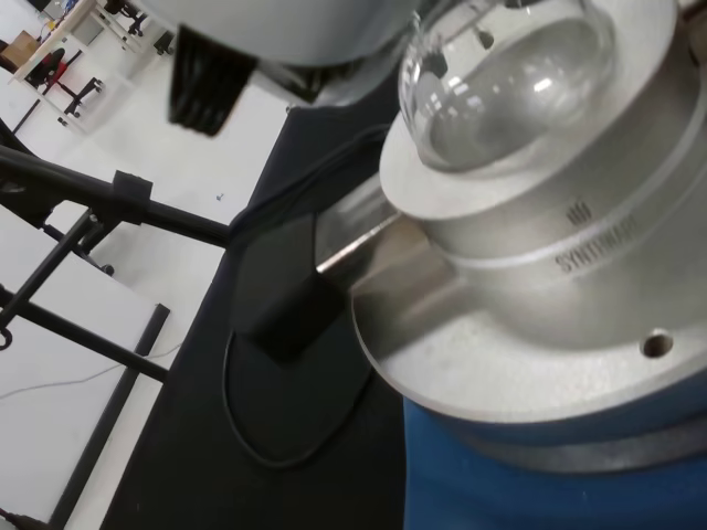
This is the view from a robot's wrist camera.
the spot at pixel [180, 369] z distance from camera (meters): 0.456
the spot at pixel [250, 157] z distance from camera (meters): 2.615
the spot at pixel [559, 133] z distance from camera (meters): 0.136
the spot at pixel [445, 144] z distance from camera (meters): 0.158
the spot at pixel [357, 449] z distance from camera (meters): 0.298
